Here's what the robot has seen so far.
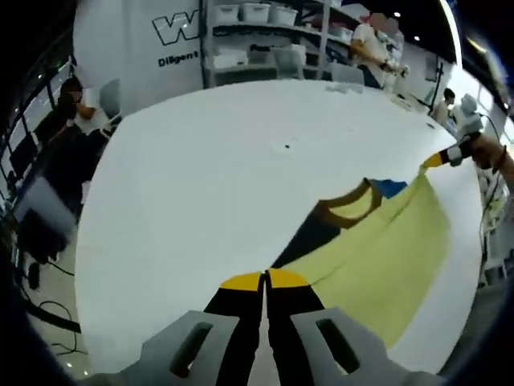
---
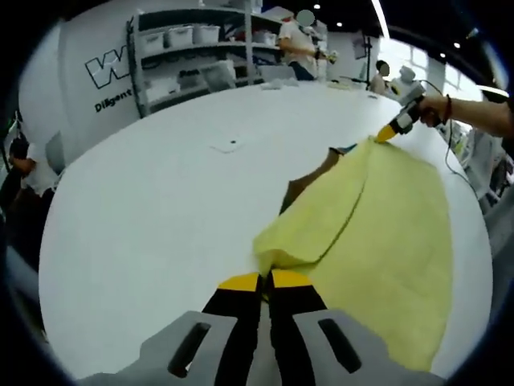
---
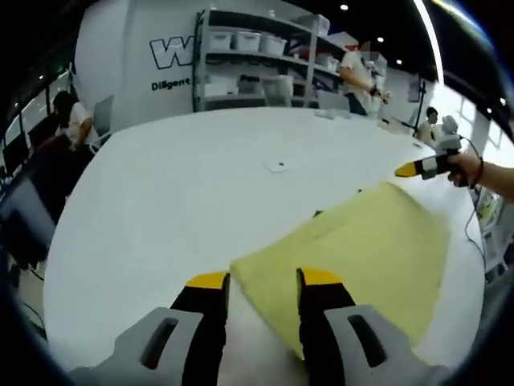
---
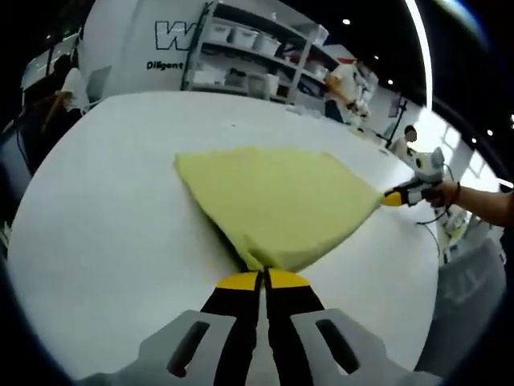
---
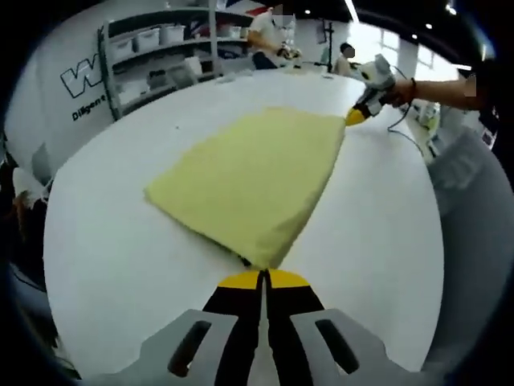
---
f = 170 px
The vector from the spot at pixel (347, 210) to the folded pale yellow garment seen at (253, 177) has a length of 128 millimeters.
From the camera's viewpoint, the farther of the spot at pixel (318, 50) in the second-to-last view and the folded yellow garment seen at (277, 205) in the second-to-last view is the spot at pixel (318, 50) in the second-to-last view.
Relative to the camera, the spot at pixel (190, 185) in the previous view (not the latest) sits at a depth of 189 millimeters.
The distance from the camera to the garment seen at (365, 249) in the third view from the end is 176 millimeters.
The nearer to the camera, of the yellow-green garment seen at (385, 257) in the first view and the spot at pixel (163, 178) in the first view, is the yellow-green garment seen at (385, 257) in the first view.
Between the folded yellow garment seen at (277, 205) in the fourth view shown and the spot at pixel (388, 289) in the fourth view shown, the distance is 183 millimeters.
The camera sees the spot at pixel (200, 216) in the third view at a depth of 211 millimeters.
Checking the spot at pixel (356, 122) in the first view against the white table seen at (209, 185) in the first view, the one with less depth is the white table seen at (209, 185) in the first view.
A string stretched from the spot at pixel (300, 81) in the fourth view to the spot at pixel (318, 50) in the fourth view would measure 849 millimeters.
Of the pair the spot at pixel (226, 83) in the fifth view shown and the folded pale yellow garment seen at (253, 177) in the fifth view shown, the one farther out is the spot at pixel (226, 83) in the fifth view shown.
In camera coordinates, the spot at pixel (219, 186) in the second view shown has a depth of 204 millimeters.
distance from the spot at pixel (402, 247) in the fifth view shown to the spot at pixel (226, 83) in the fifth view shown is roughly 1015 millimeters
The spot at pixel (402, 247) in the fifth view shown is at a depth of 143 millimeters.
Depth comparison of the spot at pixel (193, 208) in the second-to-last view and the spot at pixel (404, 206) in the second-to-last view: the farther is the spot at pixel (404, 206) in the second-to-last view.
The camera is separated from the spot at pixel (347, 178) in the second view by 185 millimeters.
